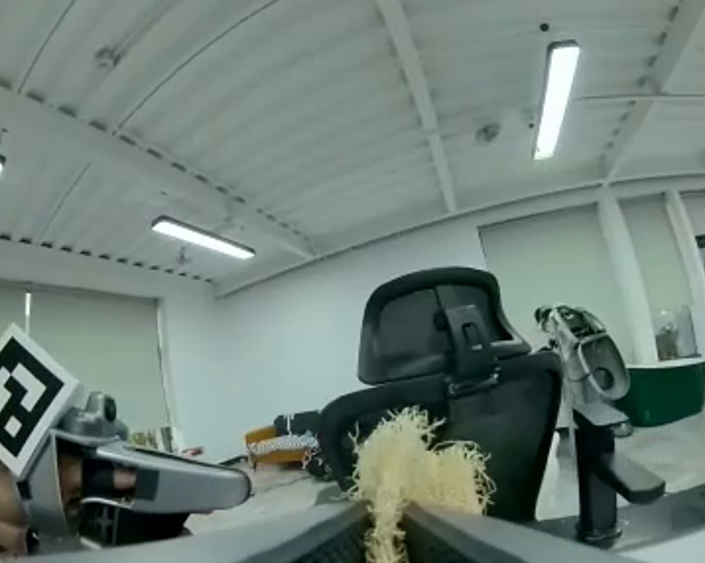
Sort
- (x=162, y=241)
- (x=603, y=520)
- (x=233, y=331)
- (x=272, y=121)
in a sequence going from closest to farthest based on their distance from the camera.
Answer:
(x=603, y=520) → (x=272, y=121) → (x=162, y=241) → (x=233, y=331)

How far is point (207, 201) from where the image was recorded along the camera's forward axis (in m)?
2.73

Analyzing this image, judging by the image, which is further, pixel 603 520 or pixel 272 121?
pixel 272 121

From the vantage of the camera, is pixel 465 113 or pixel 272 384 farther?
pixel 272 384

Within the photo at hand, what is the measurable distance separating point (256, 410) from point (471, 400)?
4276mm

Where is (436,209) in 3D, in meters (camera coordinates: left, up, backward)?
(-1.018, 0.922, -3.684)

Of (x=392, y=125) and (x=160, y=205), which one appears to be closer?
(x=392, y=125)

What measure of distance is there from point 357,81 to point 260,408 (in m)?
4.04

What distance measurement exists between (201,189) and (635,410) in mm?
4617

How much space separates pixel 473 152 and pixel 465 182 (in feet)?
1.70

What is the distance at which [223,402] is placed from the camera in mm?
4278

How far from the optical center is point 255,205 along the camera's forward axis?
3.25 m

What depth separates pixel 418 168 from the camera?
9.873 ft

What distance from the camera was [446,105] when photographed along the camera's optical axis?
2216mm

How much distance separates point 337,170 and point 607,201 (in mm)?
3198

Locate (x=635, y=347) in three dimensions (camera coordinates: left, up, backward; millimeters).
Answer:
(-3290, -583, -2525)

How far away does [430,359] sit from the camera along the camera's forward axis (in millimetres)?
458

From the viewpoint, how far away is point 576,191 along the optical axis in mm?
3183

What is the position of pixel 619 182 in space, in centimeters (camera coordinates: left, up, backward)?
(-322.7, 145.9, -292.8)

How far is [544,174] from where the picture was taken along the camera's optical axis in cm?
312.1

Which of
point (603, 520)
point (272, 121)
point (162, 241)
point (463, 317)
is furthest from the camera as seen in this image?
point (162, 241)

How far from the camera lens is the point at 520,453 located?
49.3cm

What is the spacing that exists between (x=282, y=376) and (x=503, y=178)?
3.82 metres
